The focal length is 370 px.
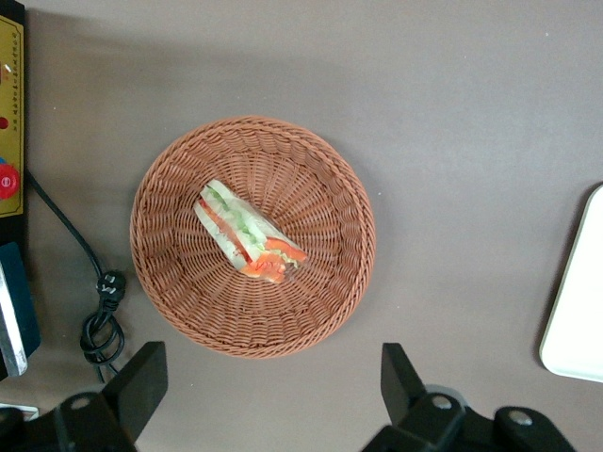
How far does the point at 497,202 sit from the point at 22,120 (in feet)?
2.022

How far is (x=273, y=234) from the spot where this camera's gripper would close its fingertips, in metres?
0.236

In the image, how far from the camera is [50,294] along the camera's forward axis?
0.522 m

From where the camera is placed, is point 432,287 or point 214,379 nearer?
point 432,287

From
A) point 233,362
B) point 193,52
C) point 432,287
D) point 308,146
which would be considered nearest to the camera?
point 308,146

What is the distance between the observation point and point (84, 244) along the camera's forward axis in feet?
1.637

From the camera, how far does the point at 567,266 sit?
47.4 centimetres

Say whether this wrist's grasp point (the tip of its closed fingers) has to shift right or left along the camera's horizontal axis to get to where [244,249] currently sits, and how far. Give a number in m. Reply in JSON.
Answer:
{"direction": "left", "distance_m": 0.050}

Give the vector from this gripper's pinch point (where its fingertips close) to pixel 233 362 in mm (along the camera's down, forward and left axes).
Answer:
(137, 363, 90)

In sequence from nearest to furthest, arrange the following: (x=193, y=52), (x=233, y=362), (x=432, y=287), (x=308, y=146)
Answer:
(x=308, y=146) < (x=193, y=52) < (x=432, y=287) < (x=233, y=362)

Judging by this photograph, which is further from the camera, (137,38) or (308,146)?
(137,38)

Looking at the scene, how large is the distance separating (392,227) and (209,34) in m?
0.333

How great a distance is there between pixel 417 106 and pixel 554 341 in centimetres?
36.5

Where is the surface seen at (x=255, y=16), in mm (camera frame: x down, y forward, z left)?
(-260, 440, 58)

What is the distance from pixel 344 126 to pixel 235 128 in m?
0.137

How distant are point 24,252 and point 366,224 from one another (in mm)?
474

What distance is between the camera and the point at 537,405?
1.689 feet

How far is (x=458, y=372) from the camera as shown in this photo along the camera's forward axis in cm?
51.2

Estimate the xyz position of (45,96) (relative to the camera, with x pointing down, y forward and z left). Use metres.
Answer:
(-0.174, 0.470, 0.334)

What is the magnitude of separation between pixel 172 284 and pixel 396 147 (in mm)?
337

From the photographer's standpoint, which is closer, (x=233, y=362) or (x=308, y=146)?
(x=308, y=146)

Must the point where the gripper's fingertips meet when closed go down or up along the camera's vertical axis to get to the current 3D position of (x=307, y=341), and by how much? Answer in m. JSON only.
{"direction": "down", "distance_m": 0.085}

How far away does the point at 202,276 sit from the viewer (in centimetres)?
49.0

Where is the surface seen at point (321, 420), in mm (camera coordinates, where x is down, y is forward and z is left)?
(281, 538, -26)

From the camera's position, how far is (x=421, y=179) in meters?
0.465

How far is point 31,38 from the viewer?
1.502 ft

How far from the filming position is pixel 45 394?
1.816 ft
